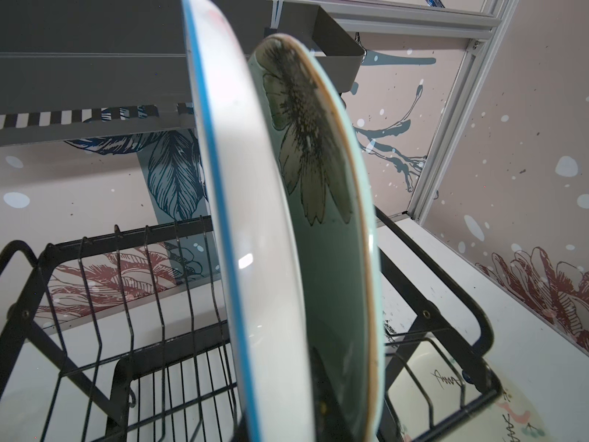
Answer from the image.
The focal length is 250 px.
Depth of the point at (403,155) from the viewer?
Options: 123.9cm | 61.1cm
61.1cm
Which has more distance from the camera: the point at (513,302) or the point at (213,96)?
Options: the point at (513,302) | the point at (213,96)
the point at (513,302)
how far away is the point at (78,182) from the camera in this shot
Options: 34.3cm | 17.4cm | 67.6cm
34.3cm
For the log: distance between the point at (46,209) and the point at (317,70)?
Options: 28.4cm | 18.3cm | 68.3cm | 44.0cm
44.0cm
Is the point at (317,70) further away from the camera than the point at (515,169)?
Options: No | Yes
No
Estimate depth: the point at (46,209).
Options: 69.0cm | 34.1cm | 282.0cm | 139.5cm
34.1cm
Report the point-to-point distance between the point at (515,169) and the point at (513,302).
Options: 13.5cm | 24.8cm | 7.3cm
24.8cm
